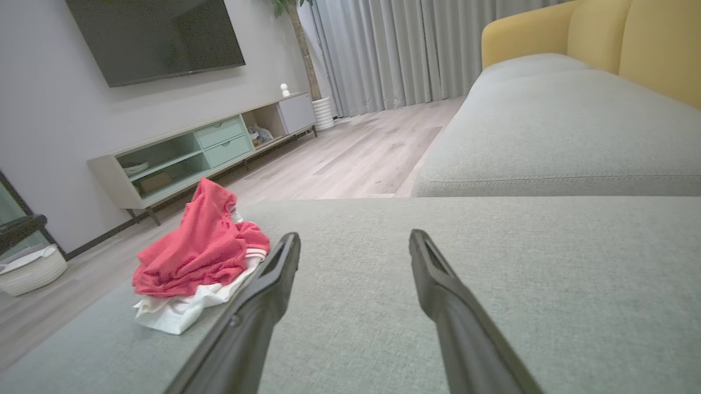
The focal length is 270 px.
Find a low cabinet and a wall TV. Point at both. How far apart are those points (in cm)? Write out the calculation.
Low cabinet: at (181, 158), depth: about 189.9 cm
Wall TV: at (159, 38), depth: about 190.8 cm
Gap in the image plane: about 92.2 cm
Depth gap = 190.8 - 189.9 = 0.9 cm
Straight-line distance = sqrt(gap in the image plane^2 + depth gap^2) = sqrt(92.2^2 + 0.9^2) = 92.2 cm
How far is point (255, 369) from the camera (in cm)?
6.6
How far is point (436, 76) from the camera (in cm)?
325.8
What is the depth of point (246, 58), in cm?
265.9
